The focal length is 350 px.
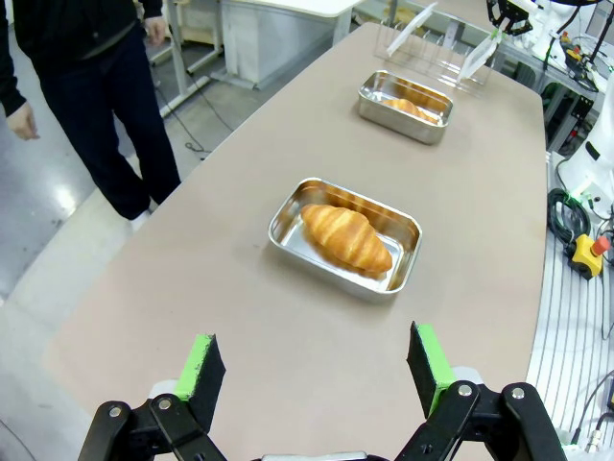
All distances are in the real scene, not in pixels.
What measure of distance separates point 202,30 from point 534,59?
2.280 m

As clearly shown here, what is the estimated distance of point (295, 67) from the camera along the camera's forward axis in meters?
2.432

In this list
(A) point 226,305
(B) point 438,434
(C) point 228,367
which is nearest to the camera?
(B) point 438,434

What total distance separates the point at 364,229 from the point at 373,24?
0.835 m

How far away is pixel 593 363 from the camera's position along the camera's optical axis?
20.84 inches

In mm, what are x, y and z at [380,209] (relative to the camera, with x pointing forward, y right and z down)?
(469, 100, -35)

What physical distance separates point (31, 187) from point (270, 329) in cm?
209.2

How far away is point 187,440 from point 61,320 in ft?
5.342

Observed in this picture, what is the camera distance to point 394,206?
1.769 ft

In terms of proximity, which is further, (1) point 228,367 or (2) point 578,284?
(2) point 578,284

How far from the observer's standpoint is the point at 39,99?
212.9 cm

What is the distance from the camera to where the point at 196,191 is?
525mm

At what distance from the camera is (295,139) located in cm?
60.7

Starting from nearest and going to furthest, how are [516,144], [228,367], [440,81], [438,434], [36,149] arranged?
[438,434] < [228,367] < [516,144] < [440,81] < [36,149]

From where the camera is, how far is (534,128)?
2.368ft

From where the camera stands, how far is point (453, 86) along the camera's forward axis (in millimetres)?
773

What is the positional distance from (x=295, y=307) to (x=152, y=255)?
21.5cm

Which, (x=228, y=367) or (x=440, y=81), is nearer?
(x=228, y=367)

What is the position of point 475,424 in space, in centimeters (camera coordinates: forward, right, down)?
(8.7, 5.2, 5.8)

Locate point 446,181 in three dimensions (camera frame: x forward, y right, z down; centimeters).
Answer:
(58.2, 24.9, -9.7)

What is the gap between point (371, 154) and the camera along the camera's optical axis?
601 millimetres

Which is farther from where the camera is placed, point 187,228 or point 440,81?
point 440,81

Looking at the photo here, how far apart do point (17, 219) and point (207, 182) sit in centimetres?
180.7
